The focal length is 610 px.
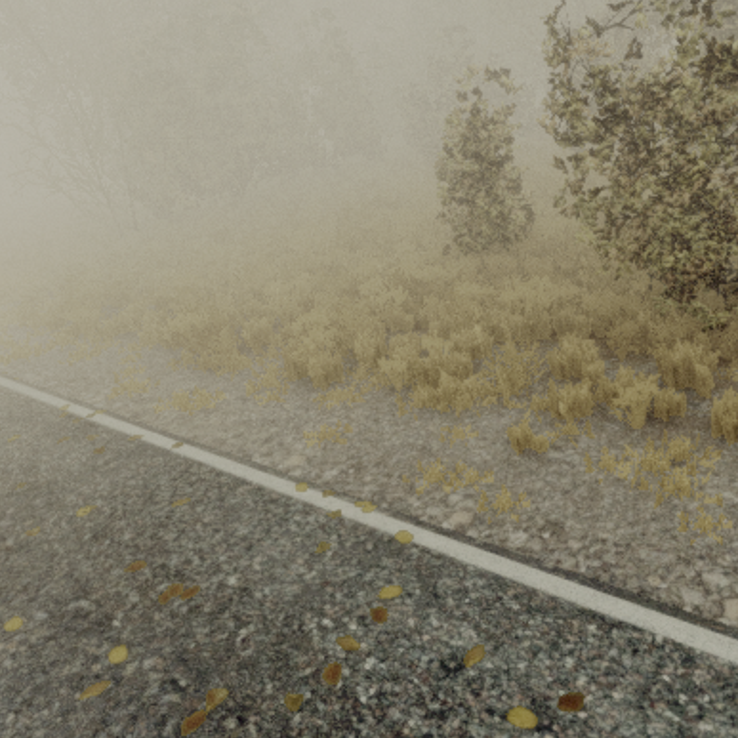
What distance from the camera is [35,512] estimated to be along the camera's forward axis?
19.5 feet

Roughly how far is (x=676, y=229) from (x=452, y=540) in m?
3.91

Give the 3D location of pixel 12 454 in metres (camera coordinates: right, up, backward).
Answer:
(-3.97, -0.96, -7.22)

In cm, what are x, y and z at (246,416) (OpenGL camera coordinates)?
(-141, -56, -732)

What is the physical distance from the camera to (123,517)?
555 cm

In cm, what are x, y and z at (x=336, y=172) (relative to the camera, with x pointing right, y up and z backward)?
(-133, 853, -2650)

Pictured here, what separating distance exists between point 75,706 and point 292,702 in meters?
1.34

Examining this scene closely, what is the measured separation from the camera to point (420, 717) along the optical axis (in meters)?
3.19

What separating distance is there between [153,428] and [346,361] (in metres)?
2.48

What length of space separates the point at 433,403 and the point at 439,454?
0.90 meters

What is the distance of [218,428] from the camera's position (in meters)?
7.18

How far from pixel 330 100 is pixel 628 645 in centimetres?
2480

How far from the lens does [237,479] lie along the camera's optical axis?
5797 millimetres

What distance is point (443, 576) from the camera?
13.4 feet

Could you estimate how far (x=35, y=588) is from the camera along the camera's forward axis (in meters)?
4.87

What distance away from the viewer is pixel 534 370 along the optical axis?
630 centimetres

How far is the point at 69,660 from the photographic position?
410 centimetres

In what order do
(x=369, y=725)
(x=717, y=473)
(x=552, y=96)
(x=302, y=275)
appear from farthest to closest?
(x=302, y=275) > (x=552, y=96) > (x=717, y=473) > (x=369, y=725)

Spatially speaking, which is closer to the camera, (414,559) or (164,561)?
(414,559)

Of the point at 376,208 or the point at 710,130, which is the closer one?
the point at 710,130

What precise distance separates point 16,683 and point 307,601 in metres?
1.83

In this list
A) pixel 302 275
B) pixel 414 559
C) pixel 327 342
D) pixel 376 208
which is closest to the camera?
pixel 414 559
